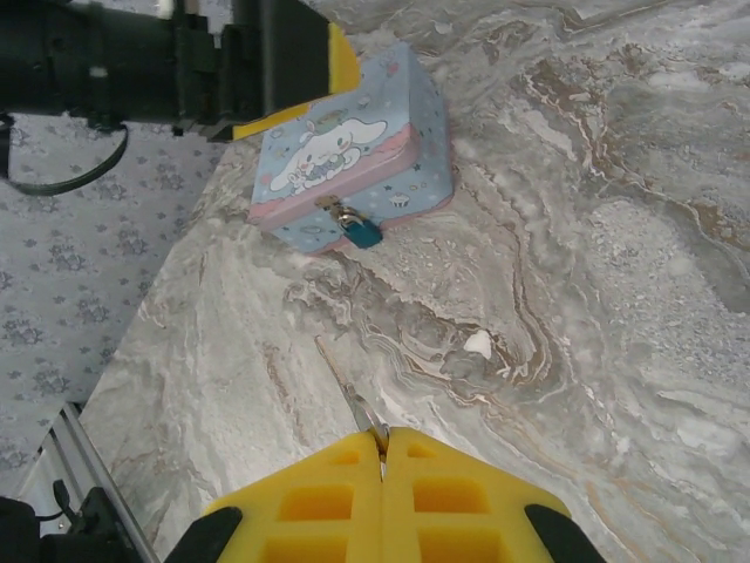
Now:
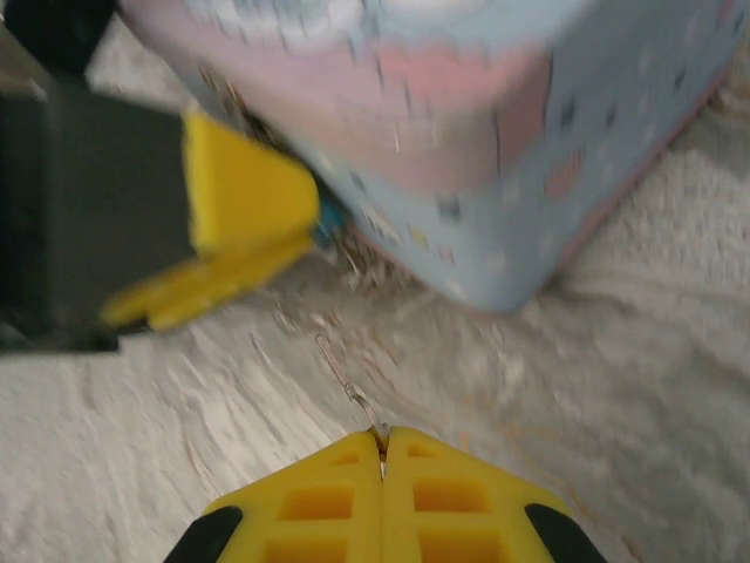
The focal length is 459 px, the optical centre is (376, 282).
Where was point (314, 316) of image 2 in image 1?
[477, 394]
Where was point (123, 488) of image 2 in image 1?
hidden
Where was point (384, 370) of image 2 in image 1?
[532, 436]
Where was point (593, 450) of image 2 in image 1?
[676, 500]
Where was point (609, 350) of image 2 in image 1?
[686, 437]
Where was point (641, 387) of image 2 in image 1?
[707, 463]
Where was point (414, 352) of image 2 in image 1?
[552, 426]
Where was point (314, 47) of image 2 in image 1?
moved
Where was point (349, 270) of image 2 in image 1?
[501, 365]
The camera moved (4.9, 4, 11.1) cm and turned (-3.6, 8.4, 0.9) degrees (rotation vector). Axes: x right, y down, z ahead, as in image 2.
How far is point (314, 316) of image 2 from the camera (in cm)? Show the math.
Match in image 1: (477, 394)
Lens distortion: small
Corrected for the turn = (477, 394) rotated by (3.6, -8.4, -0.9) degrees = (409, 361)
Disparity in x = 409 - 314 = 95 px
Pixels from centre = 409 - 376 = 33 px
Depth = (focal length · move right - pixels from centre · move ahead) / disparity = (459 · 4.9 - 33 · 11.1) / 95 = (2249.1 - 366.3) / 95 = 1882.8 / 95 = 19.8 cm
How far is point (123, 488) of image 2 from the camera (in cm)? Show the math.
Match in image 1: hidden, so can't triangulate
Depth ≈ 22.1 cm
